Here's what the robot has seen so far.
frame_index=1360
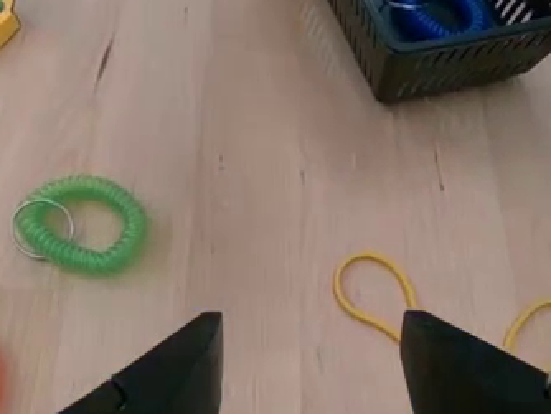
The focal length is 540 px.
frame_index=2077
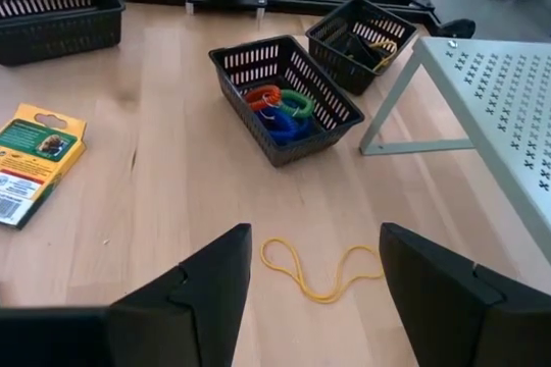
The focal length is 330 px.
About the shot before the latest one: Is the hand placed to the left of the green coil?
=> No
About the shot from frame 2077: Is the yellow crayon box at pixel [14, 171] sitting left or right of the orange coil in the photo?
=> Left
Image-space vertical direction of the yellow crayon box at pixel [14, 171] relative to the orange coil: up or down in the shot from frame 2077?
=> Down
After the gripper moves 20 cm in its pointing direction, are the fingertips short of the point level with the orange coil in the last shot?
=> Yes
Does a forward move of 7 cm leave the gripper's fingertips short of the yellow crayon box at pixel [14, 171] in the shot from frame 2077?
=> Yes
